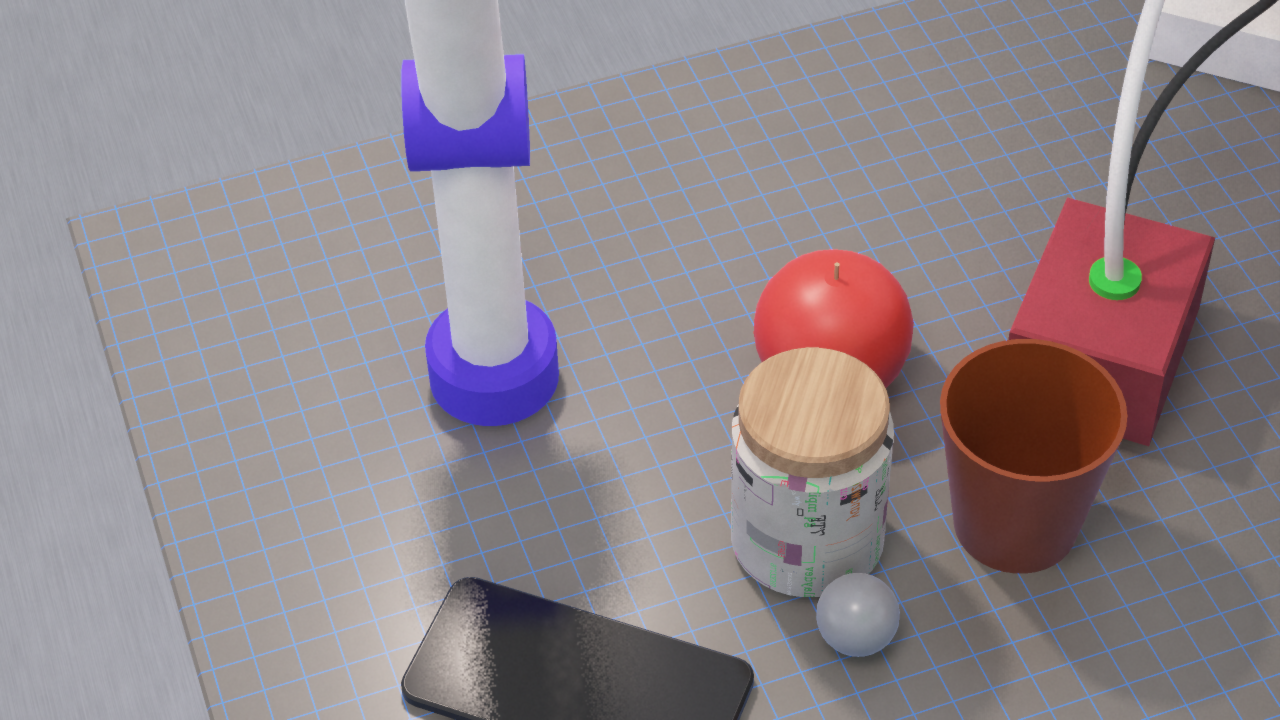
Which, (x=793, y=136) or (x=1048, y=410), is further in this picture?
(x=793, y=136)

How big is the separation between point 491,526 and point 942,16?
461 millimetres

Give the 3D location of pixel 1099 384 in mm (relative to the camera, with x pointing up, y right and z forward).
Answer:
(-12, 221, 1166)

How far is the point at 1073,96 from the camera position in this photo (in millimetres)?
1420

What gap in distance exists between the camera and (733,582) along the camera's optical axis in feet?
3.926

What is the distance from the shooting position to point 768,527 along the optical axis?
45.30 inches

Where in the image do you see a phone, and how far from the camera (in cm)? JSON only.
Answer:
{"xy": [562, 664], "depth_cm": 115.7}

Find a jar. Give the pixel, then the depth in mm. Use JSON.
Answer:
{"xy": [810, 470], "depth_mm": 1112}

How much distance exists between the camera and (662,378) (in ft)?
4.214

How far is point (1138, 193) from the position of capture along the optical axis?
1.367 meters

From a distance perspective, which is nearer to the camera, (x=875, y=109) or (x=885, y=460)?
(x=885, y=460)

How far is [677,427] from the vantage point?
126.2cm

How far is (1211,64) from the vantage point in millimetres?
1422

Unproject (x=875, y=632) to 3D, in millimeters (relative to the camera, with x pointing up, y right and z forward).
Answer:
(-128, 111, 1141)

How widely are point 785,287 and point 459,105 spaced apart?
221 millimetres

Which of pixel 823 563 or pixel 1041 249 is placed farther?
pixel 1041 249

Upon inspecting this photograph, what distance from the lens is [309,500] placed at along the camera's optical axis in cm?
123.6

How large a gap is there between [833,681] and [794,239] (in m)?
0.293

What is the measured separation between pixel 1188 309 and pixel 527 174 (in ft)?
1.266
